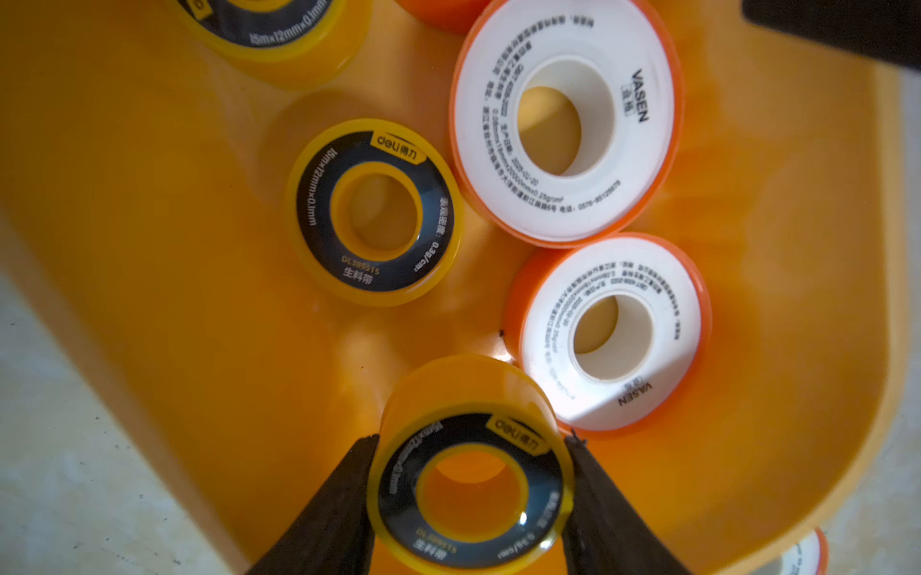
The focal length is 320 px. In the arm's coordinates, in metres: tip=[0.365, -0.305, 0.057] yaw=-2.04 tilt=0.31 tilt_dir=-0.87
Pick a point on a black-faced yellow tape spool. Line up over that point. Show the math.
Black-faced yellow tape spool: at (362, 148)
Going straight down, the gripper lands at: (463, 460)
Offset right in the image ≈ -0.028 m
Offset up in the image ≈ 0.086 m
Image right, in the arm's axes = (cos(yaw), sin(yaw)) = (cos(-2.04), sin(-2.04)) = (-0.452, -0.892)
Image up, in the arm's axes = (-sin(yaw), cos(yaw)) = (0.892, -0.452)
Move = offset right * image right + offset up * image up = -0.028 * (-0.452, -0.892) + 0.086 * (0.892, -0.452) = (0.089, -0.014) m
Target = tip + move = (0.365, -0.305) + (0.089, -0.014) = (0.454, -0.319) m
Length of the move = sqrt(0.089^2 + (-0.014)^2) = 0.090 m
Lined up to begin with (within 0.02 m)? 0.090 >= 0.02, so no
